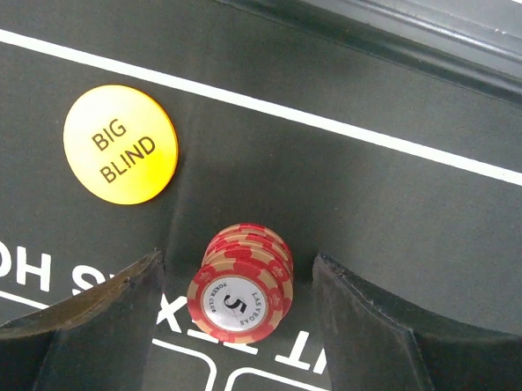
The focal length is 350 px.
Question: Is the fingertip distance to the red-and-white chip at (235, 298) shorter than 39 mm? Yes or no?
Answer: yes

